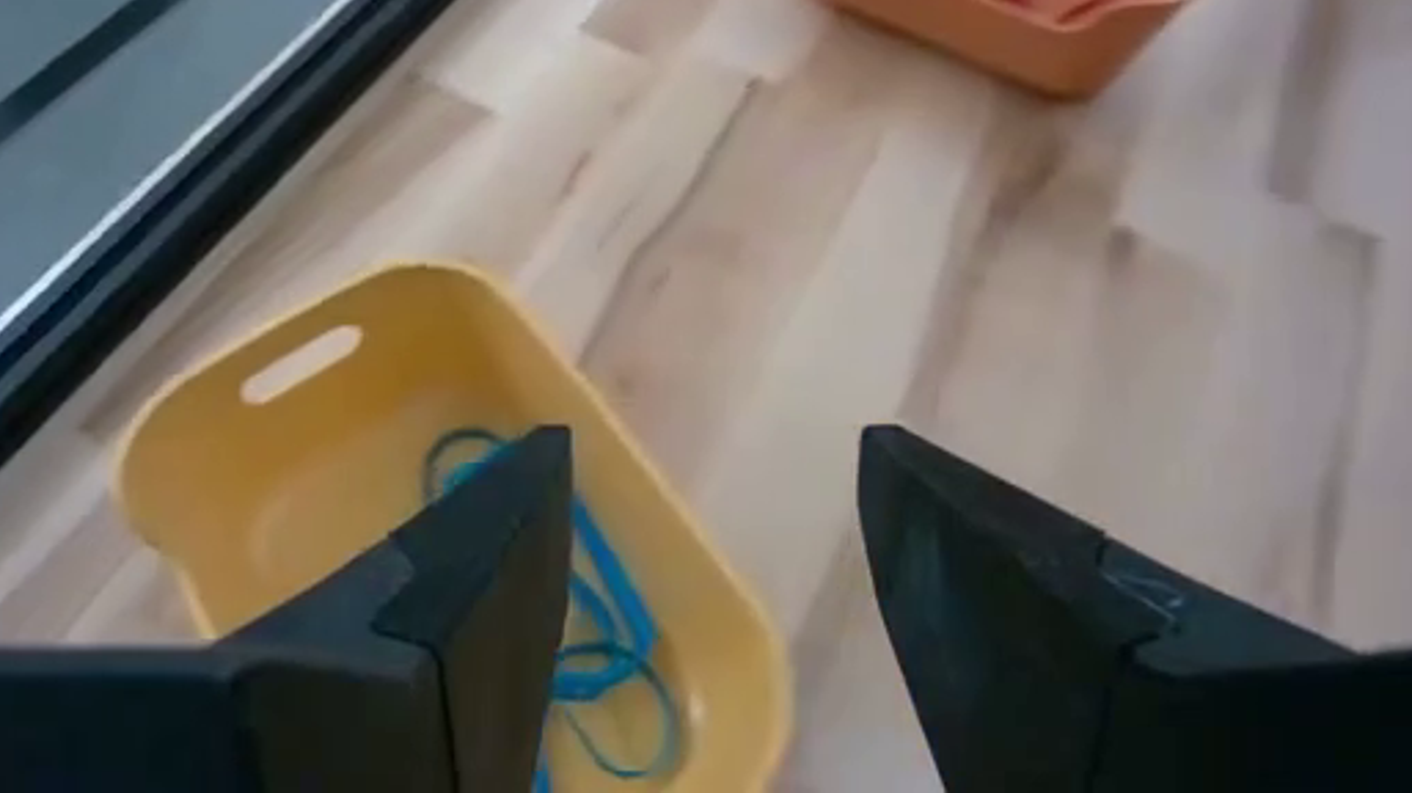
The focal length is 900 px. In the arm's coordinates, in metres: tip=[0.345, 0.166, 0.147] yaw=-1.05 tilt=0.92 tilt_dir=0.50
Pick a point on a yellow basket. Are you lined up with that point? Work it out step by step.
Yellow basket: at (273, 450)
Where the gripper would land if it went straight down: (664, 686)
Offset right in the picture ~ -0.109 m
Offset up in the picture ~ 0.057 m
Picture right, in the arm's axes = (cos(yaw), sin(yaw)) = (cos(-1.05), sin(-1.05)) = (0.498, -0.867)
Picture up, in the arm's axes = (-sin(yaw), cos(yaw)) = (0.867, 0.498)
Move = offset right * picture right + offset up * picture up = -0.109 * (0.498, -0.867) + 0.057 * (0.867, 0.498) = (-0.005, 0.123) m
Target = tip + move = (0.345, 0.166) + (-0.005, 0.123) = (0.340, 0.289) m
Distance to move = sqrt((-0.005)**2 + 0.123**2) = 0.123 m
Lined up (within 0.02 m)? 0.123 >= 0.02, so no
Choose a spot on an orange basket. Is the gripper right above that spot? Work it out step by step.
Orange basket: at (1127, 37)
Where the gripper would land if it went straight down: (664, 686)
Offset right in the picture ~ 0.167 m
Offset up in the picture ~ 0.210 m
Picture right, in the arm's axes = (cos(yaw), sin(yaw)) = (cos(-1.05), sin(-1.05)) = (0.498, -0.867)
Picture up, in the arm's axes = (-sin(yaw), cos(yaw)) = (0.867, 0.498)
Move = offset right * picture right + offset up * picture up = 0.167 * (0.498, -0.867) + 0.210 * (0.867, 0.498) = (0.265, -0.040) m
Target = tip + move = (0.345, 0.166) + (0.265, -0.040) = (0.610, 0.126) m
Distance to move = sqrt(0.265**2 + (-0.040)**2) = 0.268 m
Lined up (within 0.02 m)? 0.268 >= 0.02, so no
